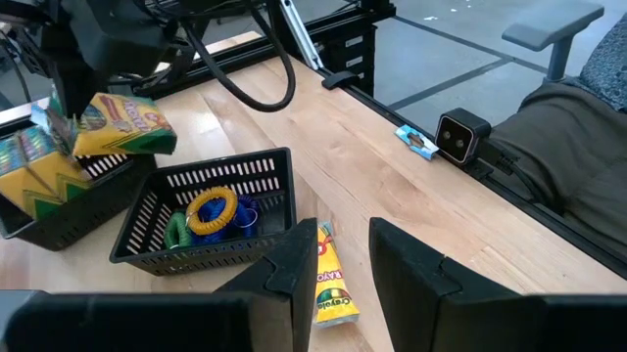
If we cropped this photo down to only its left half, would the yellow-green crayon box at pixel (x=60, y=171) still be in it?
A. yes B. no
A.
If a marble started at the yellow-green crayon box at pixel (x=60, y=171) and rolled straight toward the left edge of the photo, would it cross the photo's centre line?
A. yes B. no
B.
